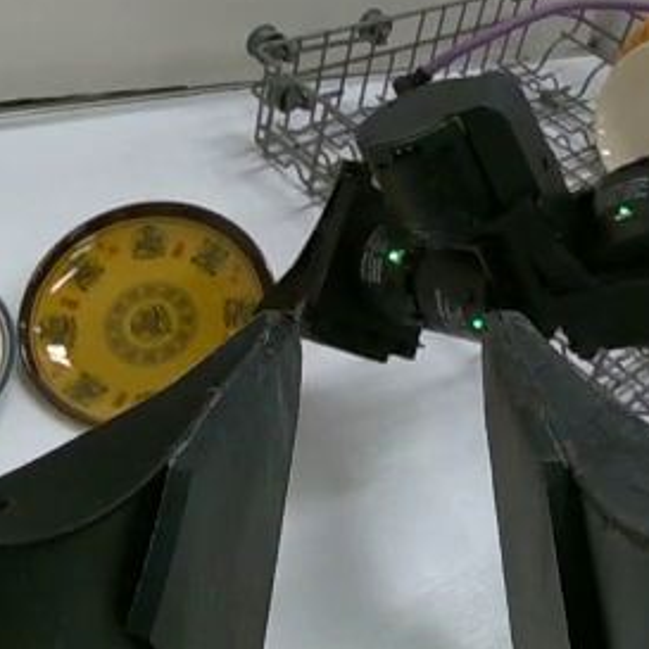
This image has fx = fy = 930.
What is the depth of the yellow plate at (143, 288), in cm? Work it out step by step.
True span ~ 14.9 cm
Edges: (27, 370), (238, 229)
Span in pixels = sqrt((238 - 27)**2 + (370 - 229)**2) = 254 px
Depth = focal length * true span / span in pixels = 930 * 14.9 / 254 = 54.6 cm
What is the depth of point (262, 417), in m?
0.116
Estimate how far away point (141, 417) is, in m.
0.099
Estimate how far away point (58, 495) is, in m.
0.075
